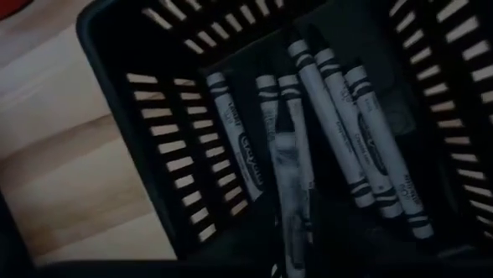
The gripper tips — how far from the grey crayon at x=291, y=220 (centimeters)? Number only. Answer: 1.1
